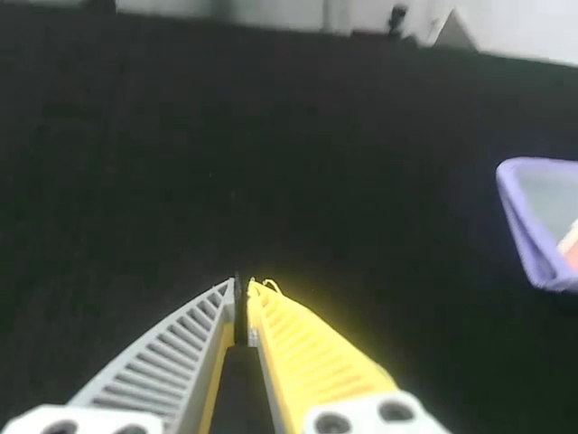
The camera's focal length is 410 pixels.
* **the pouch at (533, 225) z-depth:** 294 mm.
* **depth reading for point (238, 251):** 266 mm.
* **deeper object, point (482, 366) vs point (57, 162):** Point (57, 162).
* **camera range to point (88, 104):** 322 mm.
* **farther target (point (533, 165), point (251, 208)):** Point (533, 165).
